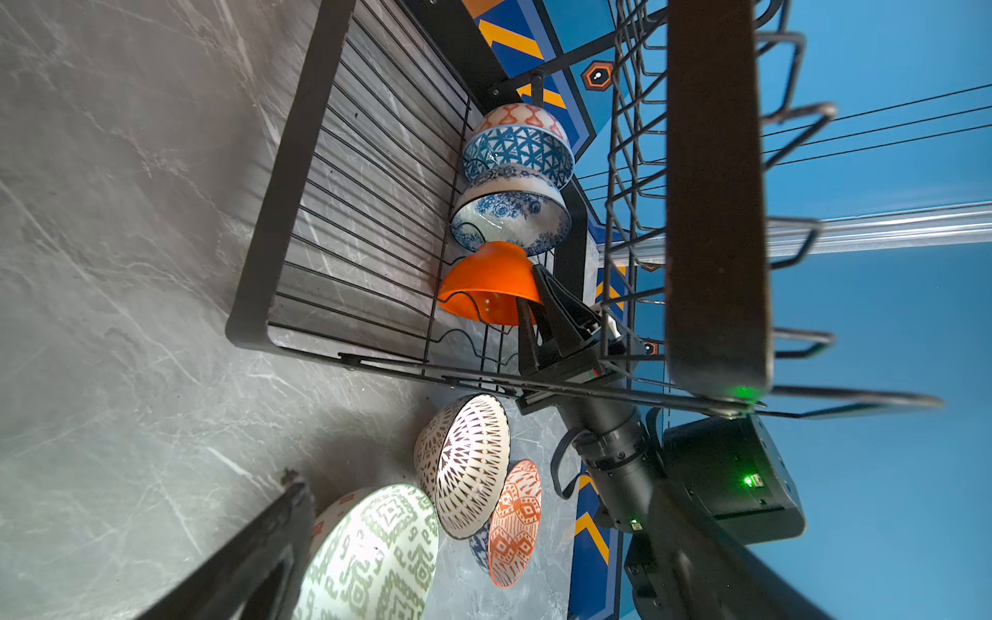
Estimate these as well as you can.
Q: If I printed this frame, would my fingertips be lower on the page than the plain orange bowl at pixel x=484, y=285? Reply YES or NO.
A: YES
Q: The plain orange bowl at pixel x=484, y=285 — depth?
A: ~28.2 cm
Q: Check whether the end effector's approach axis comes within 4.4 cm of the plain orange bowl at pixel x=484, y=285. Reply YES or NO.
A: YES
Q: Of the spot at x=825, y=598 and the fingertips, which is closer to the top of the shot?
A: the fingertips
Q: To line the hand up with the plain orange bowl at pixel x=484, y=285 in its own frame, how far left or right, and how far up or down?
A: right: 0.3 cm, down: 2.6 cm
